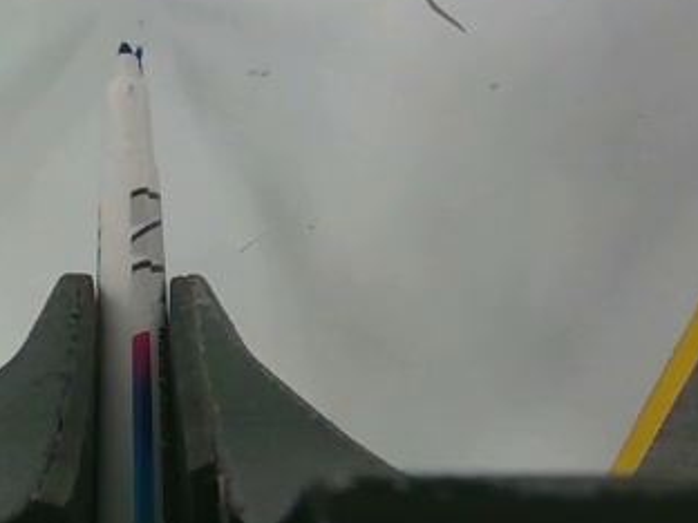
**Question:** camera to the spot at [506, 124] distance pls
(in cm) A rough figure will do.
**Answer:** Roughly 21cm

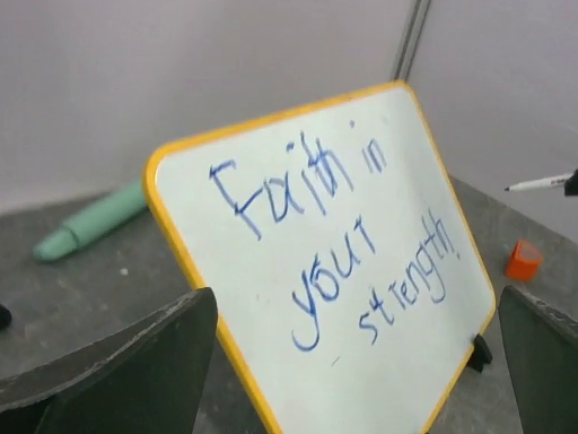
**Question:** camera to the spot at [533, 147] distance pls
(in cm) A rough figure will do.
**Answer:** Roughly 82cm

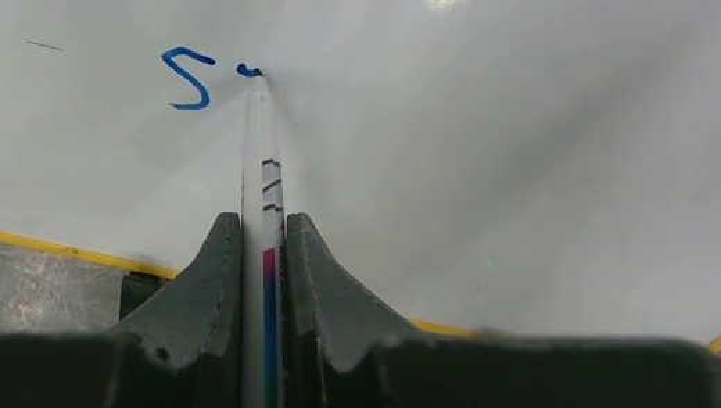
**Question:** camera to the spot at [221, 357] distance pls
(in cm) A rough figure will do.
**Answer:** Roughly 7cm

